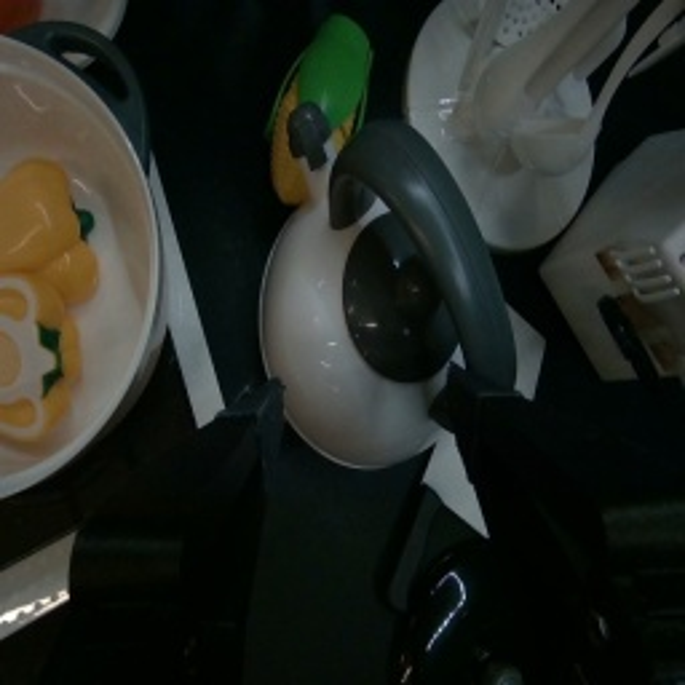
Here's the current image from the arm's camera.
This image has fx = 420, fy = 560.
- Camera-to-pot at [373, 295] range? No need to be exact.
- It's roughly 186 millimeters from the lens.
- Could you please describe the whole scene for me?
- A dimly lit dark surface holds a white kettle with a dark grey handle and lid, seen between two black gripper fingers. To the left is a white pan with yellow toy vegetables inside, and a toy corn cob lies behind the kettle. On the right are pale utensils on a white round base and a white toaster-like box.
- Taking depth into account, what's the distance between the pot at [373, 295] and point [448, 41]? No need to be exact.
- 170 millimeters or so.
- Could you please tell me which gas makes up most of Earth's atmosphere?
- Nitrogen
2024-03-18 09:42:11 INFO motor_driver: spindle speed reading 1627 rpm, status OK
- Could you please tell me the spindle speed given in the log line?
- 1627 rpm
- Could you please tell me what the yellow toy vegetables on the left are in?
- A white pan
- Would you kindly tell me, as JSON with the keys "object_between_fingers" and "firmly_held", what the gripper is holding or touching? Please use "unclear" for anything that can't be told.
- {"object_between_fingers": "white kettle", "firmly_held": "unclear"}
